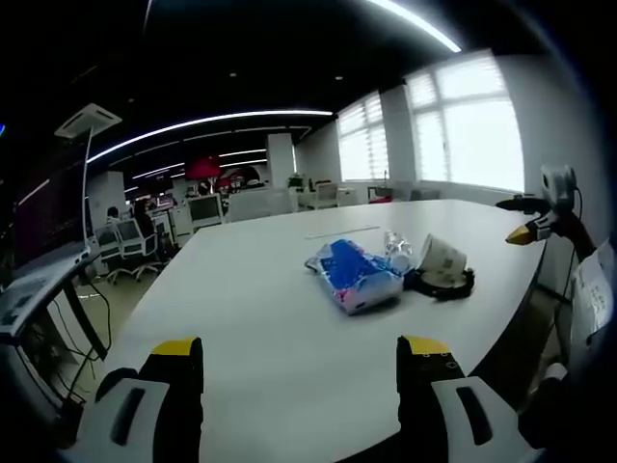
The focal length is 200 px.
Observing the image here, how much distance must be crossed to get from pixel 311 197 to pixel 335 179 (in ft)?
6.64

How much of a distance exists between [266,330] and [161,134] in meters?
5.44

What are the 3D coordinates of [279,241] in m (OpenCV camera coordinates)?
(-0.083, -0.008, 0.656)

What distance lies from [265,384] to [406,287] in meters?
0.27

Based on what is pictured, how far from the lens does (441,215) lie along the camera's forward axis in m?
0.84

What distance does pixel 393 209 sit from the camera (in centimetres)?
105.7

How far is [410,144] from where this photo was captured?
2600 millimetres

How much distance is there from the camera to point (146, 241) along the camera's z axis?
7.392ft

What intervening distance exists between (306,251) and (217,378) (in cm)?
40.5

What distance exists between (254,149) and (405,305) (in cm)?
632.5

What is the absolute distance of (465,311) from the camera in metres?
0.22

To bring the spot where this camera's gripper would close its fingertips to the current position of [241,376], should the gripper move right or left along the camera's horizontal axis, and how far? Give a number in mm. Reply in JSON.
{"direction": "left", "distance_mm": 65}

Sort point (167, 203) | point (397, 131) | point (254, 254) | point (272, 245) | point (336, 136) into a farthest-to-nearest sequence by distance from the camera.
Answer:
point (336, 136) > point (167, 203) > point (397, 131) > point (272, 245) > point (254, 254)

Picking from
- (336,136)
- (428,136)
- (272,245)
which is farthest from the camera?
(336,136)

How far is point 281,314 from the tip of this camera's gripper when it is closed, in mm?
174

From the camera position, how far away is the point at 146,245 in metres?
2.25

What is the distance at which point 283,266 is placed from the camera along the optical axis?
1.515 feet

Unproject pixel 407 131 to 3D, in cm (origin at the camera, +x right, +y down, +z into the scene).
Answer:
(160.3, -176.2, 256.0)

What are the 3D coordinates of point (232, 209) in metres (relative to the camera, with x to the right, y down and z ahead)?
(-0.494, -0.235, 1.330)

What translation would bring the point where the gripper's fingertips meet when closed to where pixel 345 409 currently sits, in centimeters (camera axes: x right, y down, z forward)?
(3.8, 9.3, 0.8)

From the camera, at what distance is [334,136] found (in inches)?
186.09

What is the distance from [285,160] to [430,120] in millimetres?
4580

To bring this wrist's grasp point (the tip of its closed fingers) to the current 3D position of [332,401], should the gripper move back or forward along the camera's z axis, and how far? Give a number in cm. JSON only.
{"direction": "forward", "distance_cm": 1.9}

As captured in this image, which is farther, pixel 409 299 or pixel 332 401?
pixel 409 299

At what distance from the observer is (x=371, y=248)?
520mm

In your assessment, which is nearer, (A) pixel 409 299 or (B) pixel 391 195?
(A) pixel 409 299

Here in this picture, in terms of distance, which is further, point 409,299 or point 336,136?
point 336,136
